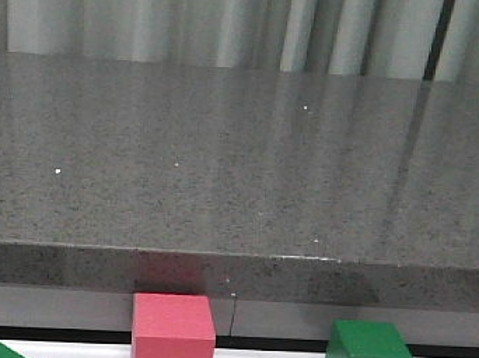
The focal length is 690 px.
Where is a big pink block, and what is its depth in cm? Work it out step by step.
Position in the image: (172, 336)
Opposite edges: (131, 345), (214, 349)
Size in the image = sqrt((214 - 131)^2 + (349 - 345)^2) = 83 px
True size ≈ 6.1 cm
Distance from the camera = focal length * true size / size in the image = 690 * 6.1 / 83 = 50.7 cm
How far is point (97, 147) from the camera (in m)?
0.731
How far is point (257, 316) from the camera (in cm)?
58.0
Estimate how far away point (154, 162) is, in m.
0.703
